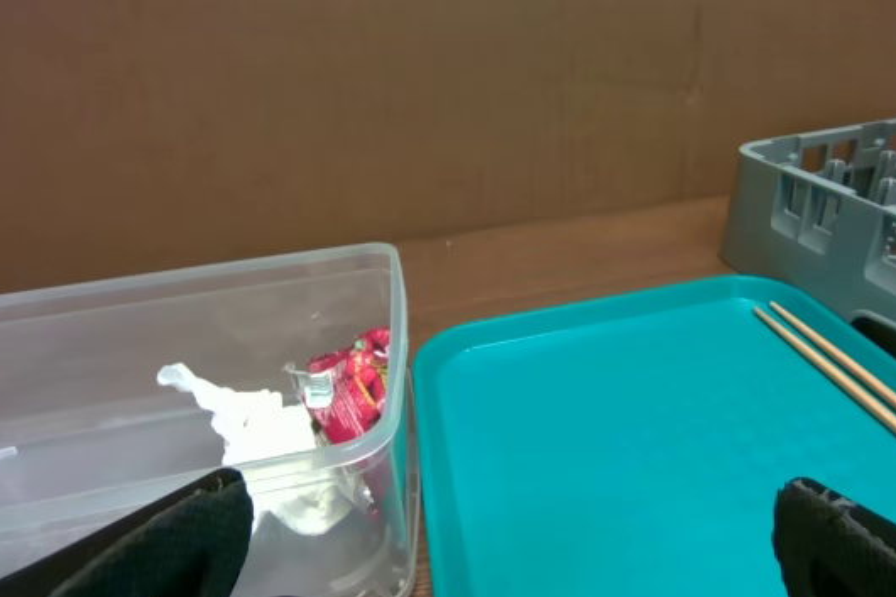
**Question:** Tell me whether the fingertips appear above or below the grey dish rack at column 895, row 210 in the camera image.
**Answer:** below

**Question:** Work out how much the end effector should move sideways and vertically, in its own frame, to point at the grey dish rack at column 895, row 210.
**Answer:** 236 mm to the right and 24 mm down

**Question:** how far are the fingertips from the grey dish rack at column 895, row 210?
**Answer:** 353 mm

